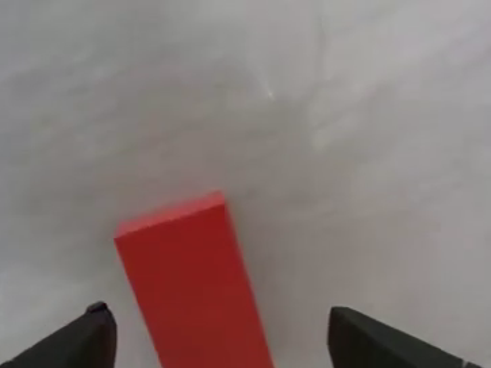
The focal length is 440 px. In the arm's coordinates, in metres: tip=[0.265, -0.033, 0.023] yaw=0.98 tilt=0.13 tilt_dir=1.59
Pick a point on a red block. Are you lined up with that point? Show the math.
Red block: pixel (195, 305)
Spot straight below the gripper: (220, 313)
Gap right in the picture ≈ -0.007 m
Gap up in the picture ≈ 0.002 m
Picture right, in the arm's axes = (cos(yaw), sin(yaw)) = (cos(0.98), sin(0.98)) = (0.557, 0.830)
Picture up, in the arm's axes = (-sin(yaw), cos(yaw)) = (-0.830, 0.557)
Move = gap right × picture right + gap up × picture up = -0.007 × (0.557, 0.830) + 0.002 × (-0.830, 0.557) = (-0.006, -0.005) m
Target = tip + move = (0.265, -0.033) + (-0.006, -0.005) = (0.259, -0.038) m
Length of the move = √((-0.006)² + (-0.005)²) = 0.008 m
Lined up (within 0.02 m)? 0.008 < 0.02, so yes
